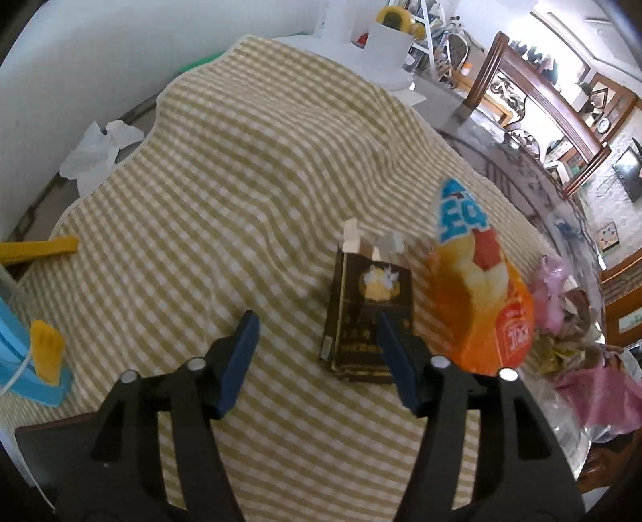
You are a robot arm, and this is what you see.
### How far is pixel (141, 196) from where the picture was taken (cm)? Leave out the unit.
15.2

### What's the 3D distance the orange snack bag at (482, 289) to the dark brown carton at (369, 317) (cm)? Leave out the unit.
6.6

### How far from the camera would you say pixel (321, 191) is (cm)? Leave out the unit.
16.2

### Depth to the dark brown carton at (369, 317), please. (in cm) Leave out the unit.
12.4

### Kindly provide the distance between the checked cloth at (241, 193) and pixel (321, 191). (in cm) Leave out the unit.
5.3

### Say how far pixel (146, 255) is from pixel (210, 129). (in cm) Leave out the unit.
10.6

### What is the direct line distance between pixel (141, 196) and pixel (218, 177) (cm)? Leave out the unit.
6.9

